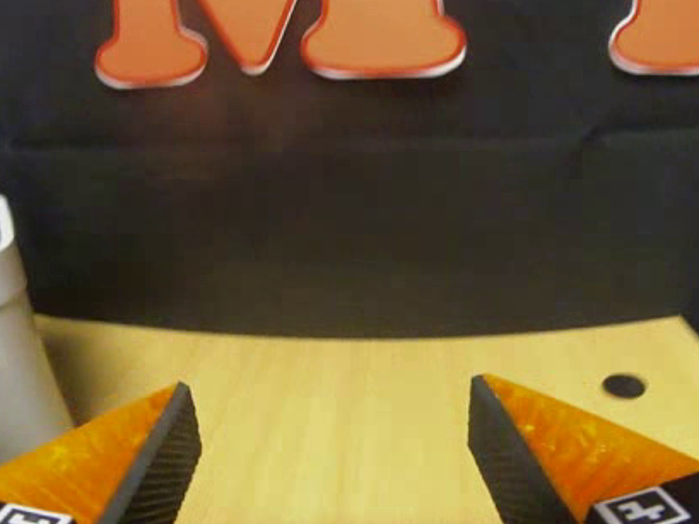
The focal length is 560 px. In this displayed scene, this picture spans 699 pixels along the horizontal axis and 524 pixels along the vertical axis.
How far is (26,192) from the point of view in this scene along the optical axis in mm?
555

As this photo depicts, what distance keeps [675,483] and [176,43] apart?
50.9cm

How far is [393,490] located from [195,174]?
39.6 centimetres

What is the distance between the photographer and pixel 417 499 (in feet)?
1.43

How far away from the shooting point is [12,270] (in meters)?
0.37

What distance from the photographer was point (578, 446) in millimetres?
111

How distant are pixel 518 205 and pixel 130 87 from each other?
16.53 inches

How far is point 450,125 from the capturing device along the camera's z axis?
504mm

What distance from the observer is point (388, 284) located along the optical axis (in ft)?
2.02

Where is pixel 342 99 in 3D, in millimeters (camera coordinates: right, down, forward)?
(-5, -170, 487)

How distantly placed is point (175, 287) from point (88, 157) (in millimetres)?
201

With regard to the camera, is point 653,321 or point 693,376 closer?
point 693,376

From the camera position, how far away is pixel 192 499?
426mm

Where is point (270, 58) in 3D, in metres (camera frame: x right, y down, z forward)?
(-0.071, -0.208, 0.461)

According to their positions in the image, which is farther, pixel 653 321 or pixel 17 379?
pixel 653 321

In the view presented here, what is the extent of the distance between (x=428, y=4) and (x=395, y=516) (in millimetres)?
503

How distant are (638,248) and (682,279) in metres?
0.10

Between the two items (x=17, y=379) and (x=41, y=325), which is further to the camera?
(x=41, y=325)

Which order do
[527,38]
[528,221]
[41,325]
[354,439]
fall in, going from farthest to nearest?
[41,325] → [528,221] → [354,439] → [527,38]

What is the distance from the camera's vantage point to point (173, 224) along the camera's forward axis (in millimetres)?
574

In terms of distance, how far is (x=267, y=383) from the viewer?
0.59 meters

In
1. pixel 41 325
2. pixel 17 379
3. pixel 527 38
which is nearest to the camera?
pixel 17 379

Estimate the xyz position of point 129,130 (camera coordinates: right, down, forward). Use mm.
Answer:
(-224, -145, 507)
